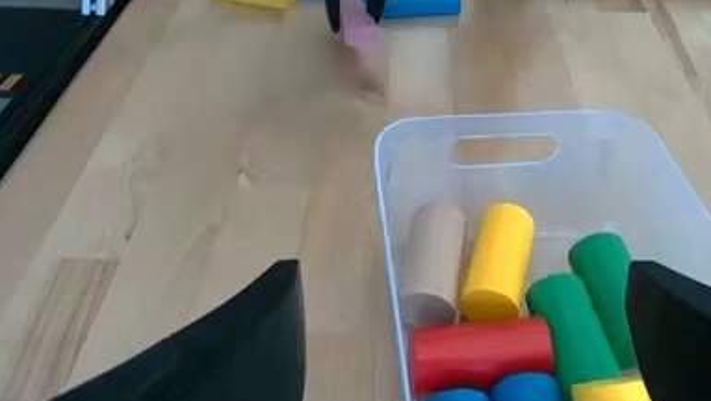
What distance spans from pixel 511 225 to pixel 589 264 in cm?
4.3

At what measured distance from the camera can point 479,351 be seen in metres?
0.256

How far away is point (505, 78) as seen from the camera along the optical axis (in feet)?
1.503

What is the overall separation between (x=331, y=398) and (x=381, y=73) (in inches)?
10.53

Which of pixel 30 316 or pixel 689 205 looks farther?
pixel 30 316

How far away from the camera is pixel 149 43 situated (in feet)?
1.643

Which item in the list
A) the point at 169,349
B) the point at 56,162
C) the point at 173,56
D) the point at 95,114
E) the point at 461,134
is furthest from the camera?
the point at 173,56

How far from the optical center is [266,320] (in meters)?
0.084

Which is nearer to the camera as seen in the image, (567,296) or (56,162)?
(567,296)

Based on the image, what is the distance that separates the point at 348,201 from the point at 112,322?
5.58 inches

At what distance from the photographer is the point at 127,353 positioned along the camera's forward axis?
0.296 metres

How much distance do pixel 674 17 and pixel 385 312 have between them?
1.382 feet

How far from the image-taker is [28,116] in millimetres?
421

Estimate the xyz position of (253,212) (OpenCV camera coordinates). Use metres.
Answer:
(-0.059, 0.007, 0.361)

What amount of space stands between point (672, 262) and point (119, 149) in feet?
1.100

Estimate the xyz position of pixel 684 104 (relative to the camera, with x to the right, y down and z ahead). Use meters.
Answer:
(0.248, -0.072, 0.431)

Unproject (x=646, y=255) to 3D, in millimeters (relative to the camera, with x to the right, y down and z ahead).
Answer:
(150, 28, 296)

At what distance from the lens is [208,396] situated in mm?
68

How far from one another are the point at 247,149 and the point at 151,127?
0.071m

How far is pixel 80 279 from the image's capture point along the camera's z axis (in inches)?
12.94

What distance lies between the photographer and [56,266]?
335mm

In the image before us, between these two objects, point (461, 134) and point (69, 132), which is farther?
point (69, 132)

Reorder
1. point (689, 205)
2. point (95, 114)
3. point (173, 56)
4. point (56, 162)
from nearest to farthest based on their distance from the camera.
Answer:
point (689, 205) < point (56, 162) < point (95, 114) < point (173, 56)
